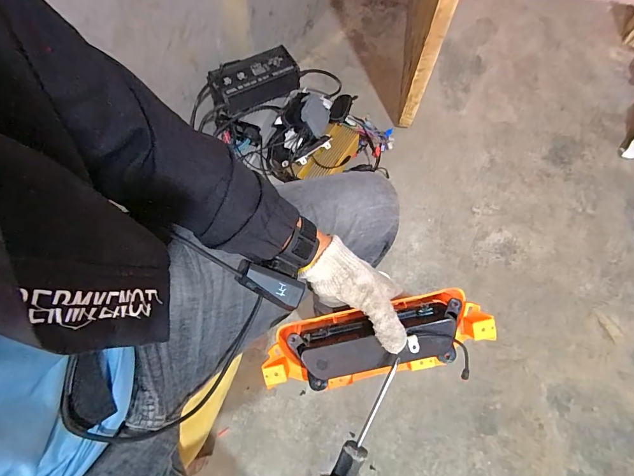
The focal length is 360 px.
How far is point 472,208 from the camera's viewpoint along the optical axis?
105.6 centimetres

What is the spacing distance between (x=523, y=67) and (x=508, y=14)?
36.2 cm

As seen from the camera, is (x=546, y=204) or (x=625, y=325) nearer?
(x=625, y=325)

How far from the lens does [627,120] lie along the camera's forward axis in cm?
125.2

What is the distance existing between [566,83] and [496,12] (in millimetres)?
463

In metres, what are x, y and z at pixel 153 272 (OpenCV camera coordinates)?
(-0.123, 0.026, 0.269)

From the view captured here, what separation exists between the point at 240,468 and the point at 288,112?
907mm

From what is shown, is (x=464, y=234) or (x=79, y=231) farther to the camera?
(x=464, y=234)

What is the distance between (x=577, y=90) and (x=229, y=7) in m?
1.233

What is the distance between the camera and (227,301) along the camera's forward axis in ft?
1.403

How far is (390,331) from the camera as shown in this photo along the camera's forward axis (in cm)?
38.4

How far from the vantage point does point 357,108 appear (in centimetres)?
122.2

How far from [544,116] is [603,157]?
22.1 centimetres

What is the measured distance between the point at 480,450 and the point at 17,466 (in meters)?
0.845

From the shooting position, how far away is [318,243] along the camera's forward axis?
414 millimetres

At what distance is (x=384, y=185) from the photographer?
1.636ft

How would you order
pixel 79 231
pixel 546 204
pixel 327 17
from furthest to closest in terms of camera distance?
pixel 327 17 > pixel 546 204 > pixel 79 231

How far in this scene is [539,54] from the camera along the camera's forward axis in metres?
1.403

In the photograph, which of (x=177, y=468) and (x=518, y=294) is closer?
(x=177, y=468)

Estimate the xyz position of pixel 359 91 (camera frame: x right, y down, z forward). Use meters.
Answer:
(0.144, -0.502, 1.269)

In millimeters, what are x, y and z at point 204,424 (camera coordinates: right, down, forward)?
(-157, 259, 486)

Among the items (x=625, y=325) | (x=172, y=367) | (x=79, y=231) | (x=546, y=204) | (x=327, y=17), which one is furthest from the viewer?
(x=327, y=17)

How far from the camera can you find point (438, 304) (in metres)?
0.427
